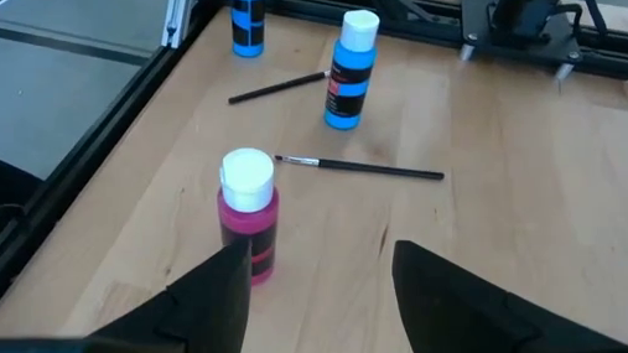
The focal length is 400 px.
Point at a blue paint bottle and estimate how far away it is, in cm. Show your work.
Position in the image: (356, 48)
Endpoints: (339, 129), (363, 10)
Size in pixels = √((363 - 339)² + (129 - 10)²) = 121 px
True size ≈ 10.1 cm
Distance = focal length · true size / size in pixels = 400 · 10.1 / 121 = 33.4 cm
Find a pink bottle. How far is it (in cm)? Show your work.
Position in the image: (248, 197)
Endpoints: (219, 216), (278, 216)
Size in pixels = 278 - 219 = 59 px
True size ≈ 3.1 cm
Distance = focal length · true size / size in pixels = 400 · 3.1 / 59 = 21.0 cm
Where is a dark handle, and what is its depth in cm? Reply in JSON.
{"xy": [325, 162], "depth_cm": 33.7}
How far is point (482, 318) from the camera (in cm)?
6.6
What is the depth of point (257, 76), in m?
0.411
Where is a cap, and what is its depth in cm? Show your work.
Position in the image: (248, 165)
Endpoints: (246, 148), (246, 212)
Size in pixels = 212 - 148 = 64 px
True size ≈ 3.3 cm
Distance = focal length · true size / size in pixels = 400 · 3.3 / 64 = 20.6 cm
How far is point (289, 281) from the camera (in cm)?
27.1
